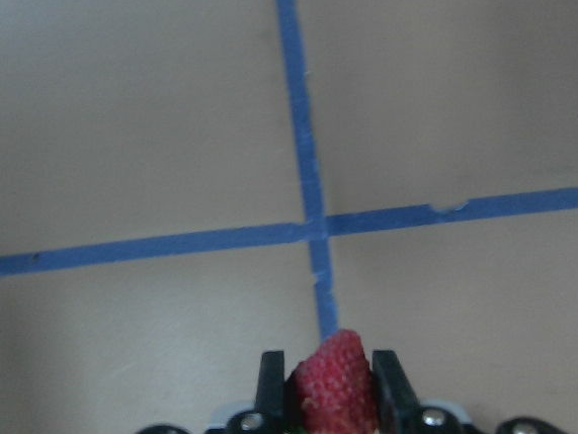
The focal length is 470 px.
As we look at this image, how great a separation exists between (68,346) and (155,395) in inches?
1.94

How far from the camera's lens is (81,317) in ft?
0.760

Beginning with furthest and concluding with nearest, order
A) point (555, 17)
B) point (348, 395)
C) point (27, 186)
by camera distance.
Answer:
1. point (27, 186)
2. point (555, 17)
3. point (348, 395)

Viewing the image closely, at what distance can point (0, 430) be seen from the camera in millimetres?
240

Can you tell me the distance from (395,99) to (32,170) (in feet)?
0.571

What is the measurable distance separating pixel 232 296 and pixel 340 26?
0.135 meters

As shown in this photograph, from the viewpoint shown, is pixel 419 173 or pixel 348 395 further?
pixel 419 173

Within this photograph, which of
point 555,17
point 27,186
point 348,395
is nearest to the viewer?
point 348,395

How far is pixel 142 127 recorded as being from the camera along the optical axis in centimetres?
22.0

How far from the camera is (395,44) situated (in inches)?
8.30

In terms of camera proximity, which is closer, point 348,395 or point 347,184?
point 348,395

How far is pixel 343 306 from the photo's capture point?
0.225 meters

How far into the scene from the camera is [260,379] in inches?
5.45

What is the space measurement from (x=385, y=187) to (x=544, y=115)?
7.8cm

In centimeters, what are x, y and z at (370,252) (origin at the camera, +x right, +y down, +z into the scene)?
(3.9, 1.7, 22.2)

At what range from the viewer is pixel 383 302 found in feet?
0.735

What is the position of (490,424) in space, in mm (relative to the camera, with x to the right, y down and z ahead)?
(98, 101, 228)

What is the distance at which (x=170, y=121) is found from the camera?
0.720 ft

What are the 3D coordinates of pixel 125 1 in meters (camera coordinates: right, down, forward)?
(-0.075, -0.099, 0.215)

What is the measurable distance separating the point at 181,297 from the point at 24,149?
0.338ft

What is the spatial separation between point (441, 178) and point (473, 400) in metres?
0.108

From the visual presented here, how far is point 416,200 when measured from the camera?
8.58 inches

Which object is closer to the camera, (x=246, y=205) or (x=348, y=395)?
(x=348, y=395)
